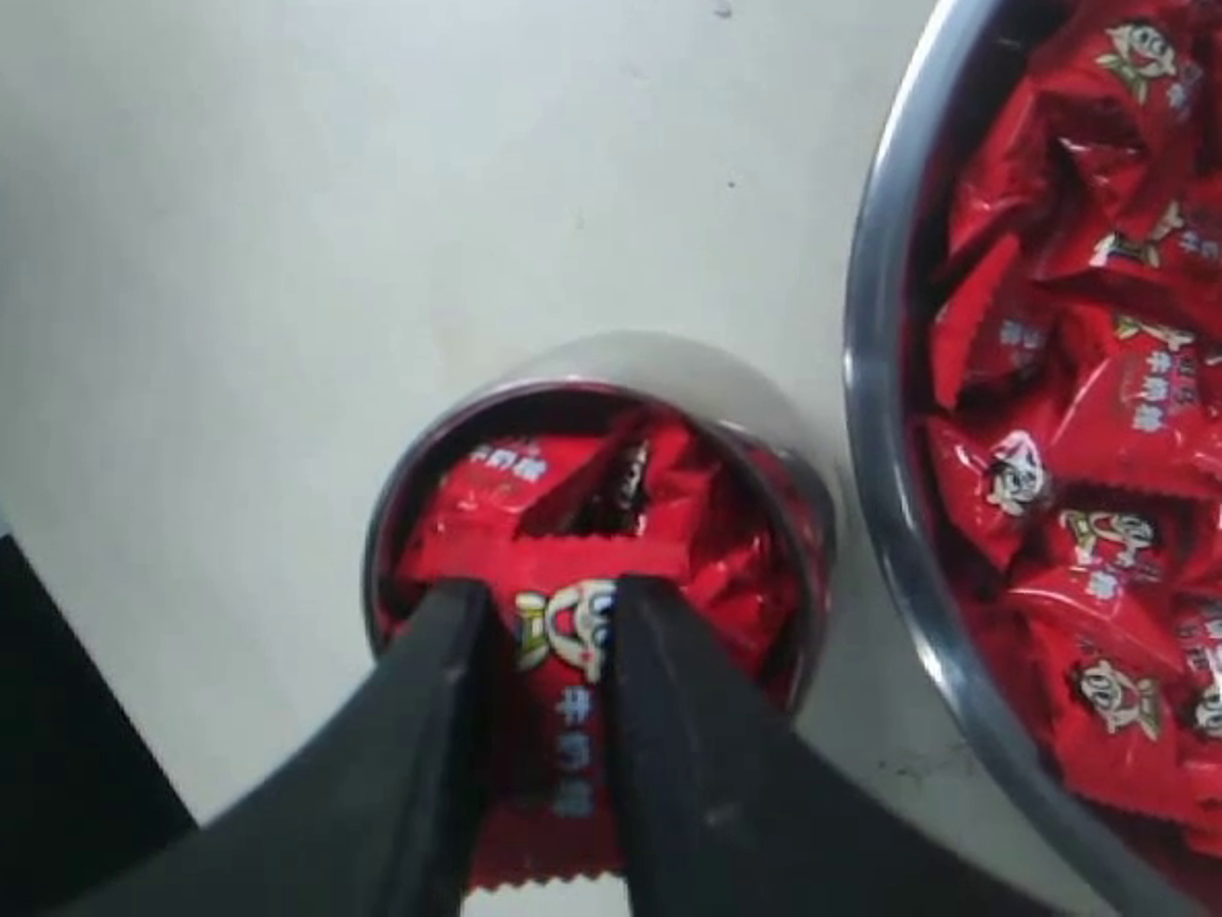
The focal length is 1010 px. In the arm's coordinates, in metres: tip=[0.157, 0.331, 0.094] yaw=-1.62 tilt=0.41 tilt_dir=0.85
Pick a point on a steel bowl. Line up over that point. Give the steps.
Steel bowl: at (989, 13)
Where the gripper would land: (553, 648)
Gap right in the picture: about 0.048 m
Gap up in the picture: about 0.086 m
Picture right, in the arm's axes = (cos(yaw), sin(yaw)) = (cos(-1.62), sin(-1.62)) = (-0.049, -0.999)
Picture up, in the arm's axes = (-sin(yaw), cos(yaw)) = (0.999, -0.049)
Move = gap right * picture right + gap up * picture up = 0.048 * (-0.049, -0.999) + 0.086 * (0.999, -0.049) = (0.084, -0.052) m
New position = tip + move = (0.157, 0.331) + (0.084, -0.052) = (0.241, 0.279) m
Length of the move = sqrt(0.084^2 + (-0.052)^2) = 0.099 m
Lined up already (within 0.02 m)? 0.099 >= 0.02, so no
